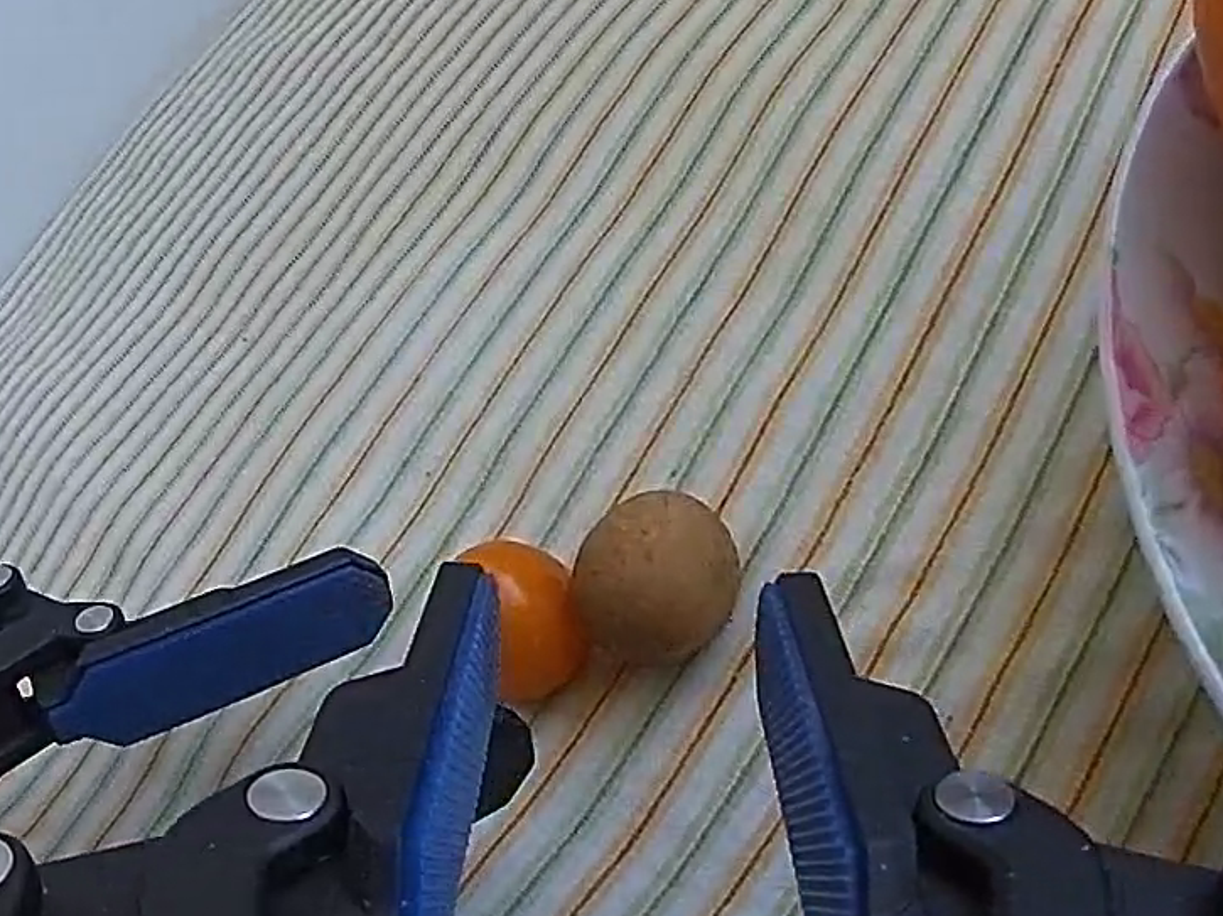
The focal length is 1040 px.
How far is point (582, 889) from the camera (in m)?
0.144
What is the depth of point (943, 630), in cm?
14.7
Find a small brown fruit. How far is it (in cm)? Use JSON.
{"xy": [660, 562], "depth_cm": 15.1}
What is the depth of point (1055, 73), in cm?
19.2
